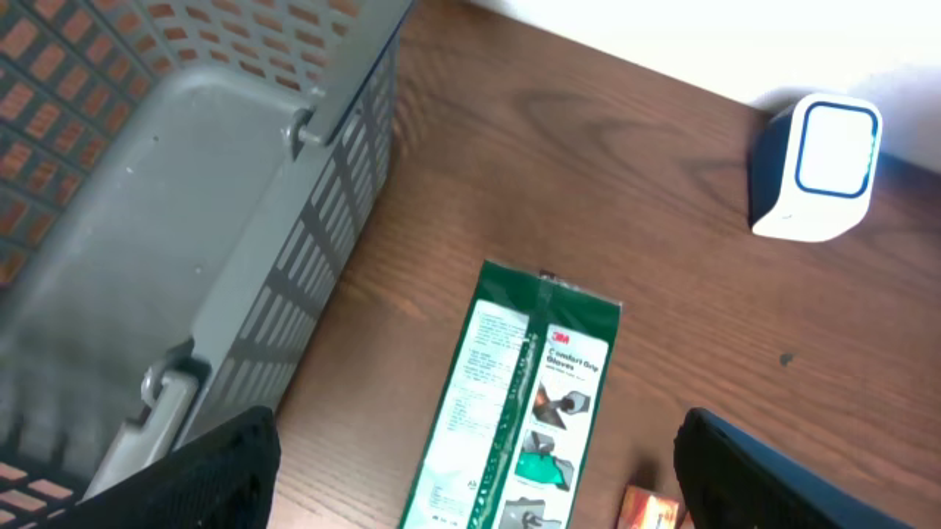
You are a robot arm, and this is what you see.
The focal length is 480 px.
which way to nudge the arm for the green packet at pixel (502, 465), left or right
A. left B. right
B. right
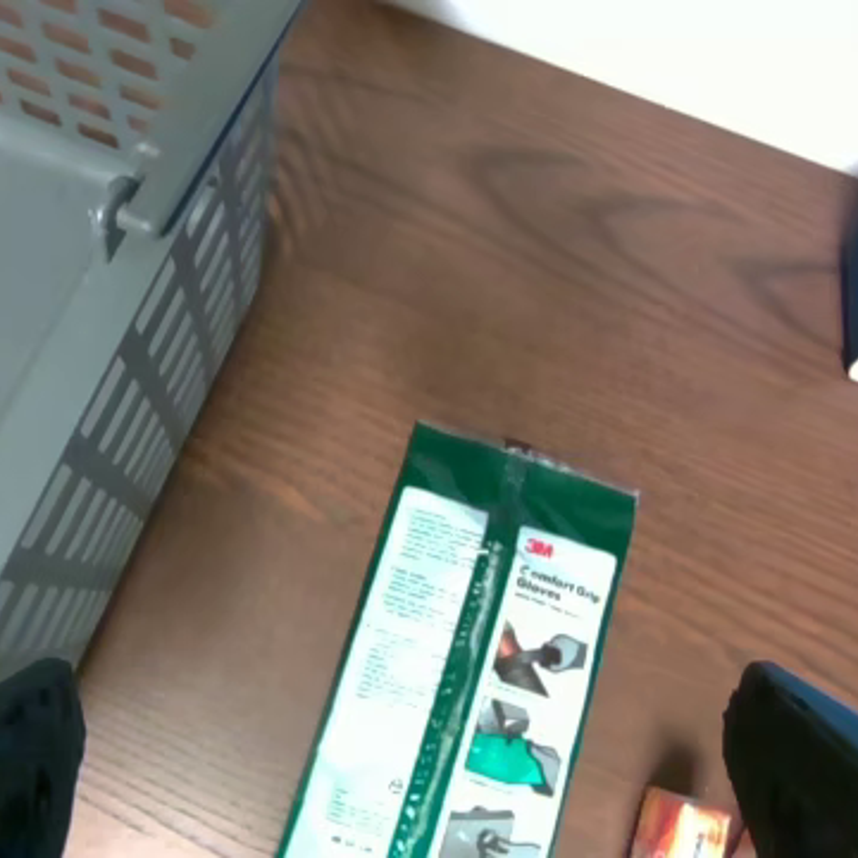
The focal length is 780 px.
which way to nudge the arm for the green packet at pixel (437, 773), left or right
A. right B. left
A. right
